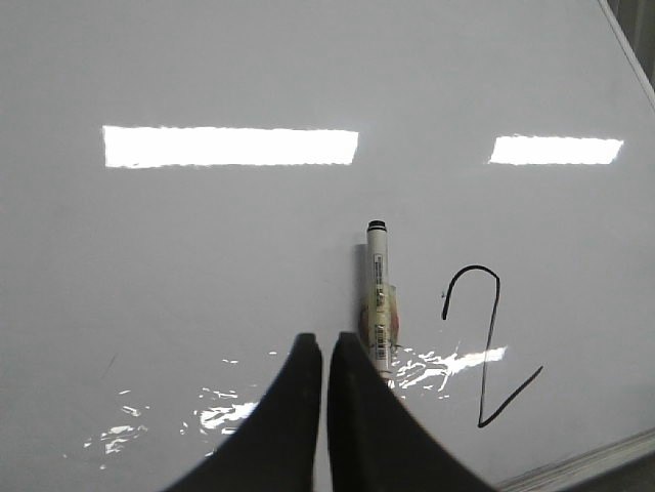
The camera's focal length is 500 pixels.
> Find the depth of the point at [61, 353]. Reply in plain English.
About 0.281 m.
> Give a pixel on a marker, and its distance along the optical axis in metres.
[377, 296], 0.353 m
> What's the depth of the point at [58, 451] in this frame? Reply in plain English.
Approximately 0.263 m.
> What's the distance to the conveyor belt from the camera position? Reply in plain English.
I don't see the conveyor belt anywhere in the frame.
